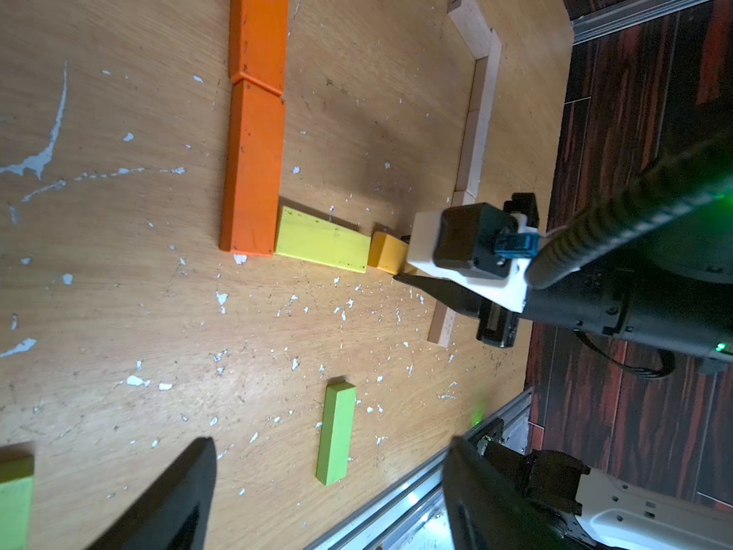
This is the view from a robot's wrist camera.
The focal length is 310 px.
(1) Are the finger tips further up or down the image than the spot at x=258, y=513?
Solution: up
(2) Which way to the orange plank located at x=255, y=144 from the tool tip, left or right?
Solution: left
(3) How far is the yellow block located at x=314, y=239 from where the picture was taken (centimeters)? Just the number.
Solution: 21.7
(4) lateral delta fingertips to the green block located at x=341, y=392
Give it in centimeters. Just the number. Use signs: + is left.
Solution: -1.5
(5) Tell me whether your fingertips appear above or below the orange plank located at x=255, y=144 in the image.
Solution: below
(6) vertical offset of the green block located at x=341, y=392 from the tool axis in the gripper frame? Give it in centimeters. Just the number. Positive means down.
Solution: 10.8
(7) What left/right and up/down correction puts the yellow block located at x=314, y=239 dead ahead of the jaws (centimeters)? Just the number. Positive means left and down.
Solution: (0.6, -1.3)
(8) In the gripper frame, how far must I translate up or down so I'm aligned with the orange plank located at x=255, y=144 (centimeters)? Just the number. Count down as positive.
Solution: -7.2
